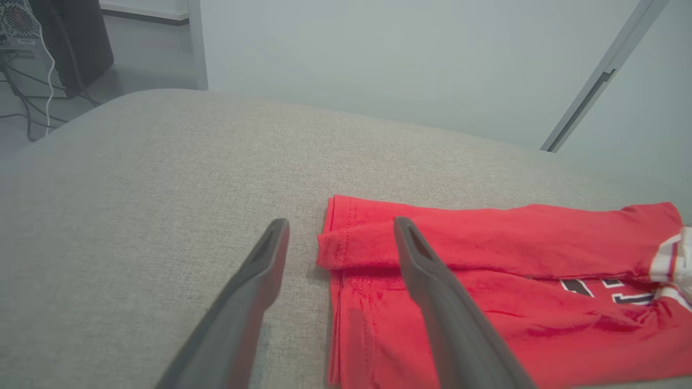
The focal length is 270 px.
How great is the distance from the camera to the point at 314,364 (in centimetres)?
14.1

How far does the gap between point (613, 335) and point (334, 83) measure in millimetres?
611

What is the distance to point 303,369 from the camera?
139 millimetres

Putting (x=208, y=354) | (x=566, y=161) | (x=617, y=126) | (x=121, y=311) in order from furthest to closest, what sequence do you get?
(x=617, y=126) → (x=566, y=161) → (x=121, y=311) → (x=208, y=354)

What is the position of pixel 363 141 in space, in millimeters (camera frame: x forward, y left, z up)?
(331, -25, 57)

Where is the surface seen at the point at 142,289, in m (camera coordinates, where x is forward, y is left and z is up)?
(0.153, 0.117, -0.059)

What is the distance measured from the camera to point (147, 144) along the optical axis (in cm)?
26.1

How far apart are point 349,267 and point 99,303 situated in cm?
14.2

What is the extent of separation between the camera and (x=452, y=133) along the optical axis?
41.6cm

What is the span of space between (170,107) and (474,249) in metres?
0.367

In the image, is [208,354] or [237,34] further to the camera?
[237,34]

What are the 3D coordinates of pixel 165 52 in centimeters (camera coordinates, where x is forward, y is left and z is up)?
(175.2, 119.1, 91.2)

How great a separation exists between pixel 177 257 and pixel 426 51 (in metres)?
0.620

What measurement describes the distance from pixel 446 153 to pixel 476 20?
40.1 centimetres

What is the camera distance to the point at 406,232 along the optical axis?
93 mm

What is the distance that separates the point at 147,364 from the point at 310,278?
0.093 metres

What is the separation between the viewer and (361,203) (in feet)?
0.688

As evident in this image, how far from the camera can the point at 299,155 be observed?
280mm

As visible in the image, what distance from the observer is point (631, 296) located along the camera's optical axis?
0.200 metres

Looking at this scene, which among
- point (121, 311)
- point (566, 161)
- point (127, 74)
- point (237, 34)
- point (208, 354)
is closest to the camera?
point (208, 354)

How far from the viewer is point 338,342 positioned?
139 mm

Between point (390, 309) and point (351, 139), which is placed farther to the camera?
point (351, 139)
